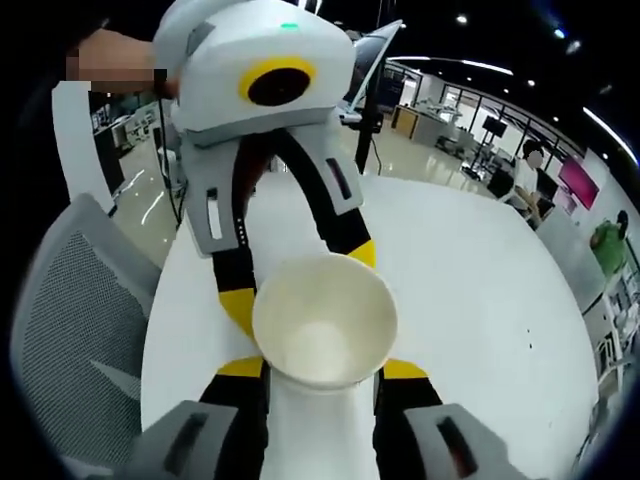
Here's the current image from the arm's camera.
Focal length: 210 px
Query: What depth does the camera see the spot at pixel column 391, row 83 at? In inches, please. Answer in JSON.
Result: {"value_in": 139.8}
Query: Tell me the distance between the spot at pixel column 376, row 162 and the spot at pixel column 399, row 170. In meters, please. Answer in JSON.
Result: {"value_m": 0.312}
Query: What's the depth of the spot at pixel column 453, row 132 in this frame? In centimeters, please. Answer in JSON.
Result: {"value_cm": 320.7}
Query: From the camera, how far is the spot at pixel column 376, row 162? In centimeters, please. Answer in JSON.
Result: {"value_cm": 242.4}
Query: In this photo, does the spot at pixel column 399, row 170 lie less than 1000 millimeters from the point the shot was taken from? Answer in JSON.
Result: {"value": false}
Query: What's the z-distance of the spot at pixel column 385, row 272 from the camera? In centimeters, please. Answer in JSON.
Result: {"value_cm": 28.7}
